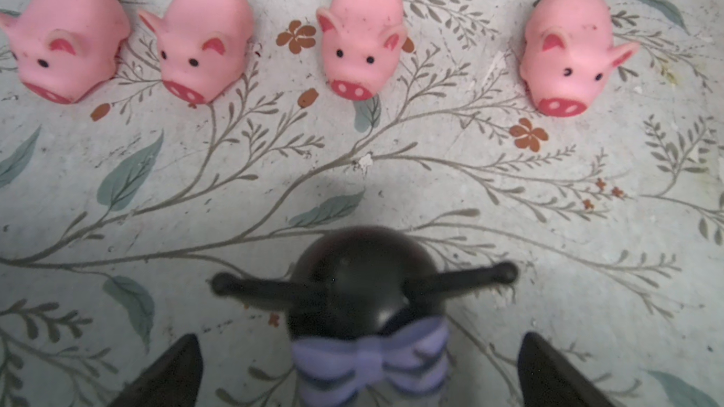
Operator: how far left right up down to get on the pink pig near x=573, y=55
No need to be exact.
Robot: Right: 3 in; up: 2 in.
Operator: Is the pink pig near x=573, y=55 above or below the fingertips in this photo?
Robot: Above.
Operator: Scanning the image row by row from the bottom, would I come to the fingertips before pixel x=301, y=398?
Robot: No.
